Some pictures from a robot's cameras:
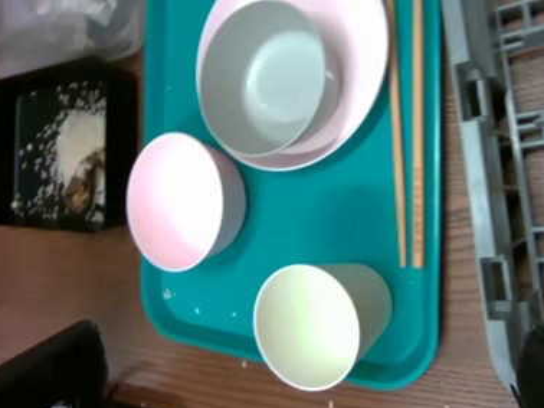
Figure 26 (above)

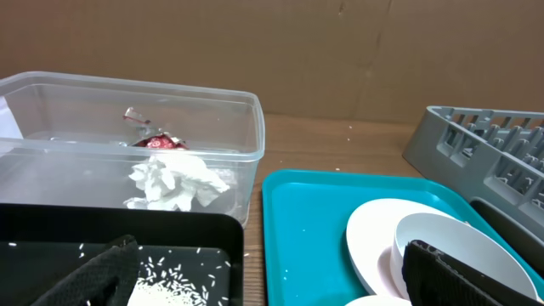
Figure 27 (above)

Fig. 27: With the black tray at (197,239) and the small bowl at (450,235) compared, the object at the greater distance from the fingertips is the small bowl.
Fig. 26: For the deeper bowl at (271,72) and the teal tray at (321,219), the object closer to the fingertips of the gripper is the teal tray.
